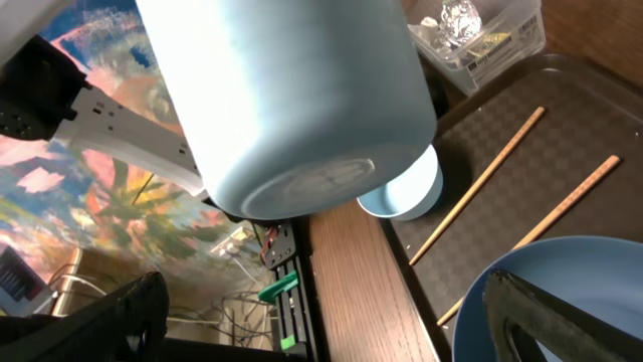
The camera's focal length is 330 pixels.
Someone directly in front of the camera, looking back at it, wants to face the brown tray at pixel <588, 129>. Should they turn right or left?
Left

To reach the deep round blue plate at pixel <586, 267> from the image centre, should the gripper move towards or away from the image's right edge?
Towards

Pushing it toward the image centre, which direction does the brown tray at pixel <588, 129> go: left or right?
Left

